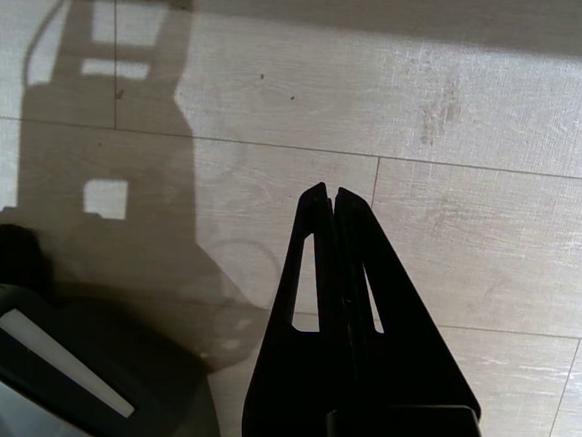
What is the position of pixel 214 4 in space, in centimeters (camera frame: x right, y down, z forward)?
(-7.7, -21.3, 42.5)

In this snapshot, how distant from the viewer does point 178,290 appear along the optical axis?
1.691 feet

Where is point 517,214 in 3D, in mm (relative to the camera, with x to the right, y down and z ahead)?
(255, -5, 477)

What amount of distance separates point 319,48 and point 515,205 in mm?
276

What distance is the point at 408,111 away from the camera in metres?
0.449

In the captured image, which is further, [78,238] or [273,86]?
[78,238]

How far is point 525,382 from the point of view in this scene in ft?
1.782

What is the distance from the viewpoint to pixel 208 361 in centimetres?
54.3

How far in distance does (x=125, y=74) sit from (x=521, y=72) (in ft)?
1.349

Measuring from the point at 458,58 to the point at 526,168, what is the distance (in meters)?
0.142

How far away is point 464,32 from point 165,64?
307 millimetres

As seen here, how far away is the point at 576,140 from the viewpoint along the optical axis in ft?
1.485

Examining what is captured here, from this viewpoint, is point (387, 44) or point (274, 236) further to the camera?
point (274, 236)

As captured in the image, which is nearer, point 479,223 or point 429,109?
point 429,109

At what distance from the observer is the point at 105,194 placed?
484mm

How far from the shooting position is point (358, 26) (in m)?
0.428

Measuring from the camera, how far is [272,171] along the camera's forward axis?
1.550 ft

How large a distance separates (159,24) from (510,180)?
408mm

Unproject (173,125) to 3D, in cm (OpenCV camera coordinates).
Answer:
(-12.8, -10.0, 46.0)

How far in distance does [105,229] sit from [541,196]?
1.626 feet

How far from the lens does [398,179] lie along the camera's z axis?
1.538 ft
